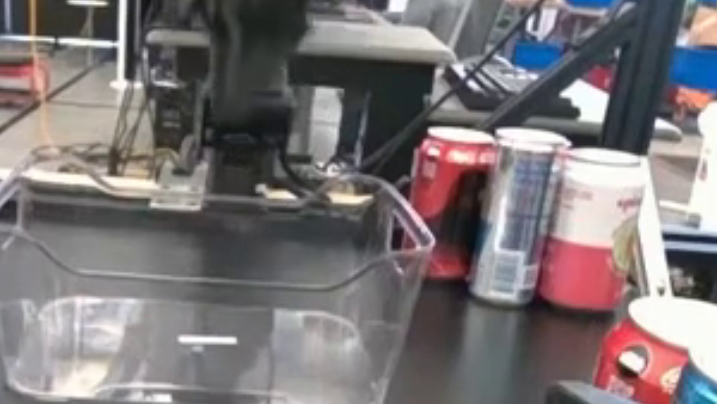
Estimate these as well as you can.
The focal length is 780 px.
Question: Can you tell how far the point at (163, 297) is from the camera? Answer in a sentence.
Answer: The point at (163, 297) is at a depth of 16 inches.

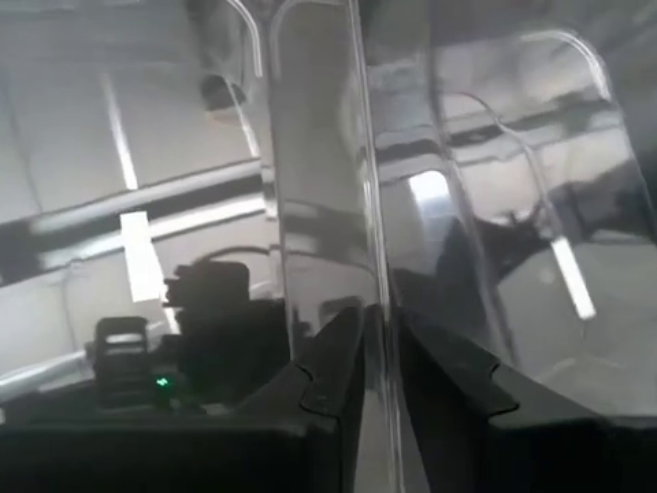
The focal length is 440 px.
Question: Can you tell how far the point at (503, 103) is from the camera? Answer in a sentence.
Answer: The point at (503, 103) is at a depth of 8 inches.

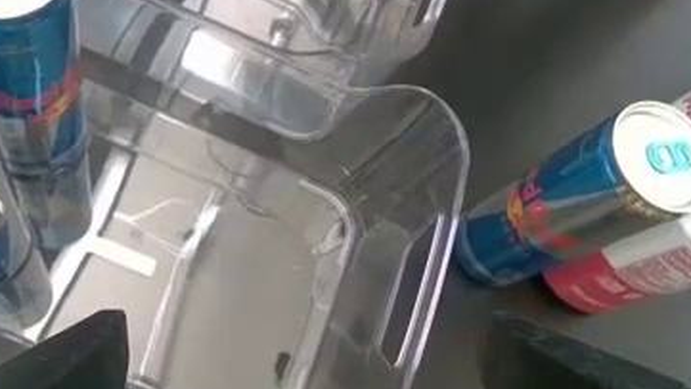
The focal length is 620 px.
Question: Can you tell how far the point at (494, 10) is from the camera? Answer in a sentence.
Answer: The point at (494, 10) is at a depth of 19 inches.

